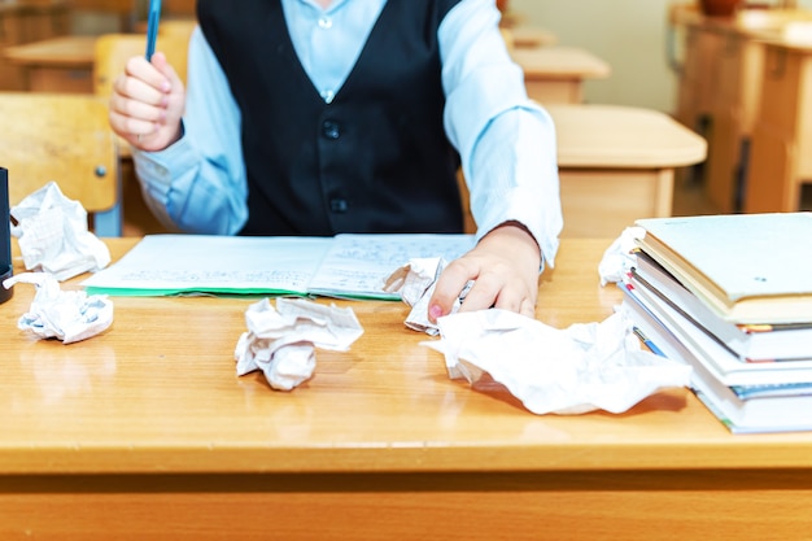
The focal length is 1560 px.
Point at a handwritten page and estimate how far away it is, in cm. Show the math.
Position in the image: (269, 265)
Opposite edges: (82, 284), (471, 245)
Apparent size = sqrt((471 - 82)^2 + (284 - 245)^2) = 391 px
True size: about 33.3 cm
Depth = focal length * true size / apparent size = 1560 * 33.3 / 391 = 132.9 cm
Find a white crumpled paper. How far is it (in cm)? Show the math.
Position in the image: (555, 361)
Opposite edges: (423, 343), (688, 382)
Apparent size = sqrt((688 - 423)^2 + (382 - 343)^2) = 268 px
True size: about 18.4 cm
Depth = focal length * true size / apparent size = 1560 * 18.4 / 268 = 107.1 cm
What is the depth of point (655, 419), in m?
1.044
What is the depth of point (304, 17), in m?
1.633
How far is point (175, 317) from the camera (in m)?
1.209
